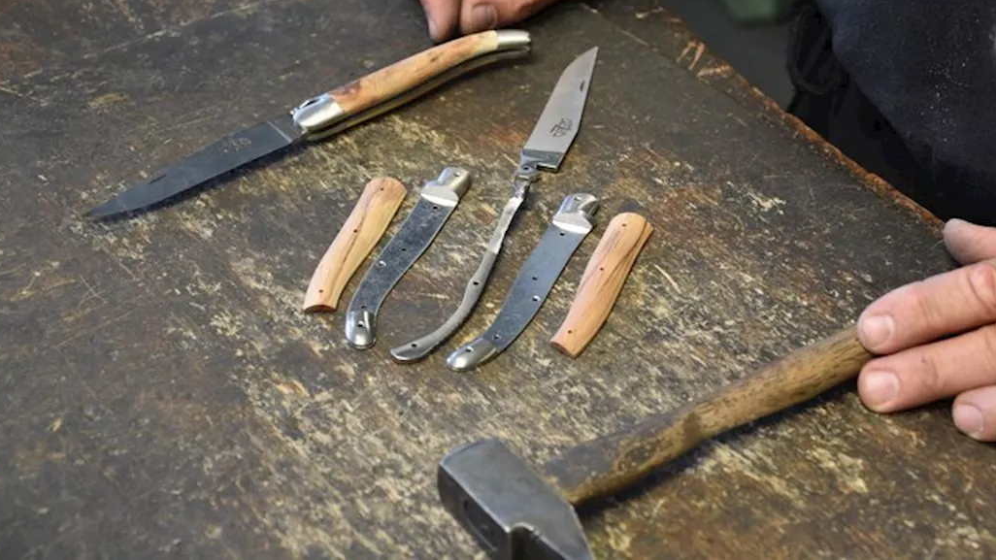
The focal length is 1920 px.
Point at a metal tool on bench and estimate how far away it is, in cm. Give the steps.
Location: (323, 116)
Opposite edges: (89, 212), (522, 32)
Span in the image = √((522 - 89)² + (212 - 32)²) = 469 px
Actual span ≈ 20.5 cm
Distance from the camera = focal length × actual span / span in the image = 1920 × 20.5 / 469 = 83.9 cm
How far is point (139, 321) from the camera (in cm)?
75.8
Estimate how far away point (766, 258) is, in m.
0.801
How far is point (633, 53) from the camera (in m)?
0.907
